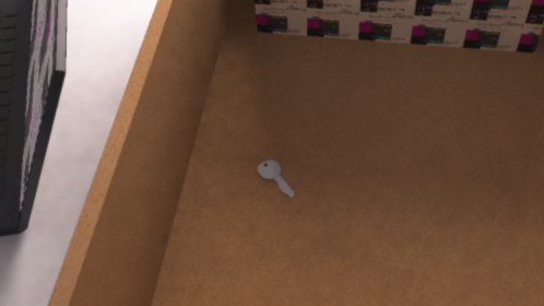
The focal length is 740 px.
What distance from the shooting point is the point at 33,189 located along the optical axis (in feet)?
2.04

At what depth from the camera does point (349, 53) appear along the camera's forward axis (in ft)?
2.57

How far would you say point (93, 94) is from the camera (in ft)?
2.52

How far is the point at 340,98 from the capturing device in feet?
2.44

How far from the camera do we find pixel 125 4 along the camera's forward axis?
33.38 inches

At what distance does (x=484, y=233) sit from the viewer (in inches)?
25.40
